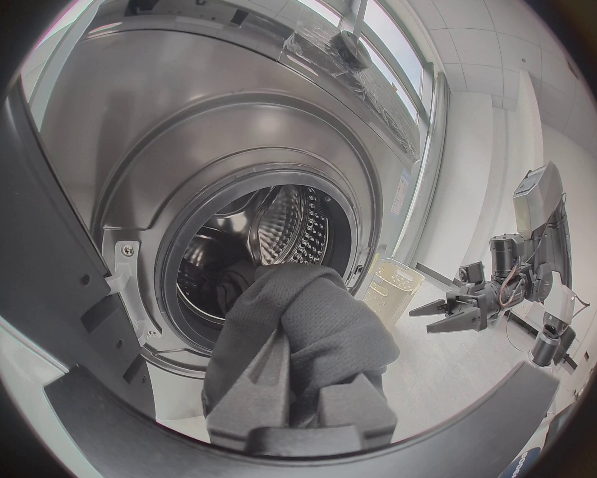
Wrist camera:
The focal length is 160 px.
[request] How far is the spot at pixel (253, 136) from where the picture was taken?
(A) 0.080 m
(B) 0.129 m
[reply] B
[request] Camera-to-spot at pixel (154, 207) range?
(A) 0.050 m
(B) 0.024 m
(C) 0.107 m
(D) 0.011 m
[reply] C
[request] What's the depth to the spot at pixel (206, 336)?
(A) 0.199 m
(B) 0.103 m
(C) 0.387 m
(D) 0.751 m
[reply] A
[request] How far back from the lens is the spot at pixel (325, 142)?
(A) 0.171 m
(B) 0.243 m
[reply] A
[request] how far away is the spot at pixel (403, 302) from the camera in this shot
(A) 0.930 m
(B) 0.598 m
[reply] B
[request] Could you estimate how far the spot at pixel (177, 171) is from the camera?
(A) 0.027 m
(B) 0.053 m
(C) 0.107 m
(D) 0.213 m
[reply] C
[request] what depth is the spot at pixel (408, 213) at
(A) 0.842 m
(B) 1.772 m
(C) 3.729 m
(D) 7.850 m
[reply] B
